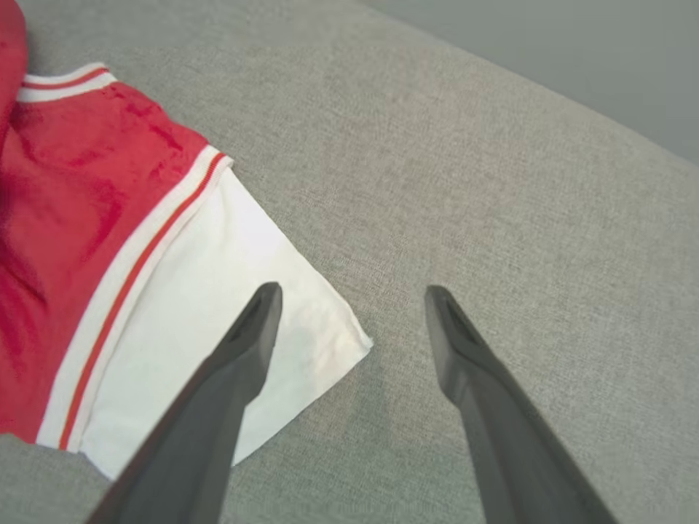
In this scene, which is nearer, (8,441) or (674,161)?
(8,441)

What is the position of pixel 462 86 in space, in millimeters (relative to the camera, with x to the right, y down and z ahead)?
(76, -118, 239)

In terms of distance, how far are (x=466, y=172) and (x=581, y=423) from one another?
15.2cm

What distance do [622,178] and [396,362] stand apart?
0.649 feet

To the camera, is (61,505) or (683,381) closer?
(61,505)

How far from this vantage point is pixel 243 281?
0.179m

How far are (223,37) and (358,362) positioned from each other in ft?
0.703

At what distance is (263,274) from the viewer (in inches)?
7.13

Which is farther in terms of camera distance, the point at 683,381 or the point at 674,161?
the point at 674,161

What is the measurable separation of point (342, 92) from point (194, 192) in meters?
0.110

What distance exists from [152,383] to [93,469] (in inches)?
1.93

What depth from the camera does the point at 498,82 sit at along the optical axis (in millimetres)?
247

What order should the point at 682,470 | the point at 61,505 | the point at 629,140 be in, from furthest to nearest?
the point at 629,140
the point at 682,470
the point at 61,505

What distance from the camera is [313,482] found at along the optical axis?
16.7 cm

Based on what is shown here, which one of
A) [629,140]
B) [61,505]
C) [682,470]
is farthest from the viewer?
[629,140]

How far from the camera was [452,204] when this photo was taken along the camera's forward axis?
21.0 cm

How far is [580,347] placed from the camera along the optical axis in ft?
0.656

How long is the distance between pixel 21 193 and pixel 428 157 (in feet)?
0.709

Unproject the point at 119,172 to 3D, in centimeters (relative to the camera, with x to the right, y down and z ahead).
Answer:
(-11.9, -4.6, 17.8)

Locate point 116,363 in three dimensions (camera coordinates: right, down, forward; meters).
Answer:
(-0.106, 0.046, 0.157)

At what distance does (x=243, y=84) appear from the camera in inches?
8.32

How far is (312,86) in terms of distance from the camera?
219 mm

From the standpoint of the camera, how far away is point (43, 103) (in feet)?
0.595
